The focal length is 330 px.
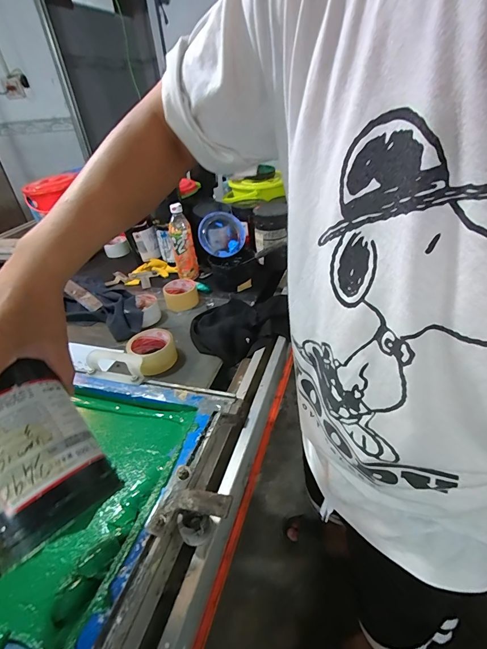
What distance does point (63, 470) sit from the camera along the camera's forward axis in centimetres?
26.8

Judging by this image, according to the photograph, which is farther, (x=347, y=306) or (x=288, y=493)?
(x=288, y=493)

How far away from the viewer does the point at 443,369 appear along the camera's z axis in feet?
0.73

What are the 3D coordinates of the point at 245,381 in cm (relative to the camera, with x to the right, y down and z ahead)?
(0.4, 10.3, 59.6)

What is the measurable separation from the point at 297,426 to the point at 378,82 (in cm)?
149.7

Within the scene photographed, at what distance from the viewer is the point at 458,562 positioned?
0.36 metres

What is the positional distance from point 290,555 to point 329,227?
121.4 cm

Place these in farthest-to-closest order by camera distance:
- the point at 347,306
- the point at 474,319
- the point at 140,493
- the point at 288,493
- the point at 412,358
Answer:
the point at 288,493 > the point at 140,493 > the point at 347,306 > the point at 412,358 > the point at 474,319

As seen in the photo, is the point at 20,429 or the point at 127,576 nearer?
the point at 20,429

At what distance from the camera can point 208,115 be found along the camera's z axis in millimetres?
313

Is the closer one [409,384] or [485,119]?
[485,119]

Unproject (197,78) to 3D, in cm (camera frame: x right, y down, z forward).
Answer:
(-4.2, -22.9, 30.7)

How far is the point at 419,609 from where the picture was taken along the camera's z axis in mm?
890

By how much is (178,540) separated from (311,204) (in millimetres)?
393

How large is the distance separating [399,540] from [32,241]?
0.52 m

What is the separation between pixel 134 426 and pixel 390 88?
527 mm

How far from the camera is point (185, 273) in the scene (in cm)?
98.9

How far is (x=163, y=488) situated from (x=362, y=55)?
0.46 m

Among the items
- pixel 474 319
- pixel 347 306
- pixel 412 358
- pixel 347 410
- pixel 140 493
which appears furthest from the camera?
pixel 140 493

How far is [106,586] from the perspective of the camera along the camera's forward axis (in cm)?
33.5

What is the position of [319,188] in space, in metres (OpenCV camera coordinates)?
(0.060, -0.107, 0.260)

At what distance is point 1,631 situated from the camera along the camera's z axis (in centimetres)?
30.4

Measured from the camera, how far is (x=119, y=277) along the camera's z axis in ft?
3.37
